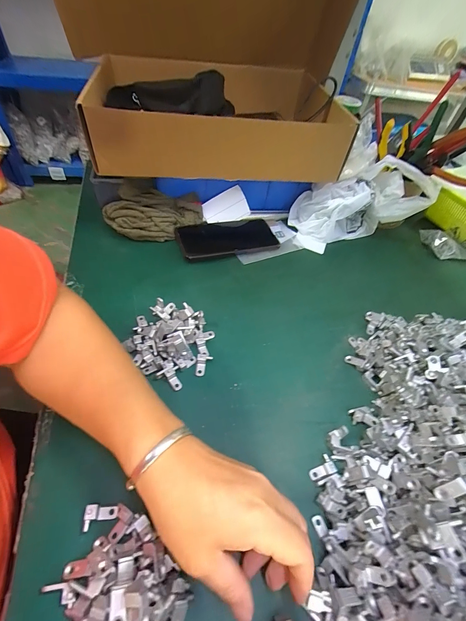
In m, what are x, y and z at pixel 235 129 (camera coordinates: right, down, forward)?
(0.004, -0.250, 0.402)

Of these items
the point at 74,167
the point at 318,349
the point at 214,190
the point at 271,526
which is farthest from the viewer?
the point at 74,167

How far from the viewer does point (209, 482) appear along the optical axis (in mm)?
186

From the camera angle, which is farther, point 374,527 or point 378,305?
point 378,305

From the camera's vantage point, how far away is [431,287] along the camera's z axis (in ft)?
1.513

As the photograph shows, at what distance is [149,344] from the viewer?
1.088ft

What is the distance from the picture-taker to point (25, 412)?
39.6 centimetres

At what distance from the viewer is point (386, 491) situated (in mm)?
247

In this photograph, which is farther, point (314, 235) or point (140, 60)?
point (140, 60)

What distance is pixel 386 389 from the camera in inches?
12.75

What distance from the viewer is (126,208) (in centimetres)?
45.9

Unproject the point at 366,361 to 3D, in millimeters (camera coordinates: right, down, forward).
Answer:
(160, 61, 347)

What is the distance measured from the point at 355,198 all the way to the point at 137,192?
350 millimetres

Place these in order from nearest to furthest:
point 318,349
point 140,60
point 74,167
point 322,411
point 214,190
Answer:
1. point 322,411
2. point 318,349
3. point 214,190
4. point 140,60
5. point 74,167

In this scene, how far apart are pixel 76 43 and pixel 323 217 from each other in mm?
500

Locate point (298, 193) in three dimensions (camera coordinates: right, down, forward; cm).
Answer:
(11.4, -20.2, 50.2)

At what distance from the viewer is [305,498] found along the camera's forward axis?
26.0 centimetres

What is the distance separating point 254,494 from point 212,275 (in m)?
0.294

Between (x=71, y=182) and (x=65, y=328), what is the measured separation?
8.448ft

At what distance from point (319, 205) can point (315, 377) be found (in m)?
0.291

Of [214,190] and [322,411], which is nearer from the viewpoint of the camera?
[322,411]

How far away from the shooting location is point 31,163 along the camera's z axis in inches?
86.53

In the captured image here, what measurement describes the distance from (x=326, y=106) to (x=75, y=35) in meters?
0.411
